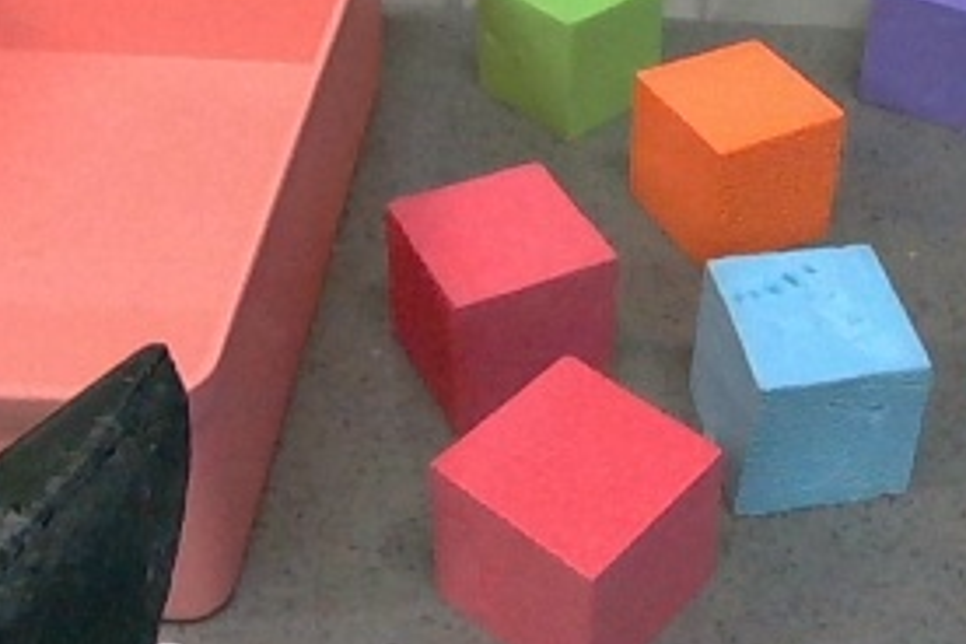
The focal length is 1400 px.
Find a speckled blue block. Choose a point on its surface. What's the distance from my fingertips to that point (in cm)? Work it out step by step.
Where the fingertips would meet: at (773, 400), depth ≈ 10.2 cm
Speckled blue block: at (810, 379), depth ≈ 42.0 cm
Forward = object depth - fingertip depth = 42.0 - 10.2 = 31.8 cm
Right of the fingertips ≈ 4.3 cm
Down from the fingertips ≈ 5.2 cm
Total distance = √(forward² + right² + down²) = √(31.8² + 4.3² + 5.2²) = 32.5 cm
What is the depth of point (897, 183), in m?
0.609
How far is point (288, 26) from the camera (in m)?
0.656
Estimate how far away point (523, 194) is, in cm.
49.4
